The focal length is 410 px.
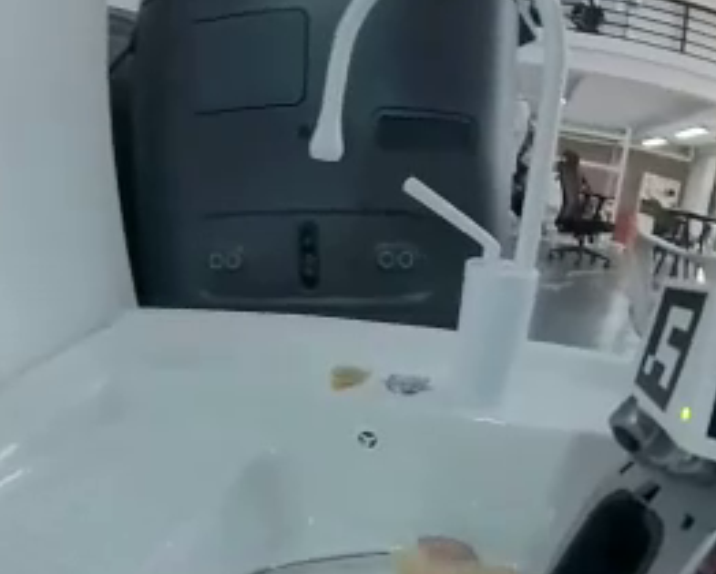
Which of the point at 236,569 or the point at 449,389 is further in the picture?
the point at 449,389

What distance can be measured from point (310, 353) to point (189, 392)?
125mm

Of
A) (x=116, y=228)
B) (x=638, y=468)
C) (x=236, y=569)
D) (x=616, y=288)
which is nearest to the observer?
(x=638, y=468)

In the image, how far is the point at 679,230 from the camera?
3465 millimetres

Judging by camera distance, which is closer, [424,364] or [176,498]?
[176,498]

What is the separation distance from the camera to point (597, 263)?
12.389 ft

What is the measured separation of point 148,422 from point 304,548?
0.207 m

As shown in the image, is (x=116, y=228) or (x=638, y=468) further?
(x=116, y=228)

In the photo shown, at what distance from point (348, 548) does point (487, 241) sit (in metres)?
0.303

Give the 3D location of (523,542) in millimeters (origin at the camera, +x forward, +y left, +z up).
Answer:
(297, -148, -225)

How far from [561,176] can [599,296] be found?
4.910ft

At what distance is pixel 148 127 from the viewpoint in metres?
0.582

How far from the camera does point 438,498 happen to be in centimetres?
31.9

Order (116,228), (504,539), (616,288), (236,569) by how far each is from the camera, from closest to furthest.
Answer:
(236,569), (504,539), (116,228), (616,288)

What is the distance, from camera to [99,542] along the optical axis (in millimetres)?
236

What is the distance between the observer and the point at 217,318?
479 millimetres

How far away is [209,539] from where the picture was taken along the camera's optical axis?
0.266m

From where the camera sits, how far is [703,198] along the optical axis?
482.6 cm

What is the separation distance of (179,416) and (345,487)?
18.5cm

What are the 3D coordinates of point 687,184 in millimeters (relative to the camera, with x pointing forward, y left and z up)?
(4879, -4455, 1772)

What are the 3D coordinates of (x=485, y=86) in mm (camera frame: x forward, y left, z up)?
(537, -156, 273)

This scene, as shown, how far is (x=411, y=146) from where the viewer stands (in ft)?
1.787

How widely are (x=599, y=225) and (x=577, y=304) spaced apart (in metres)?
1.531
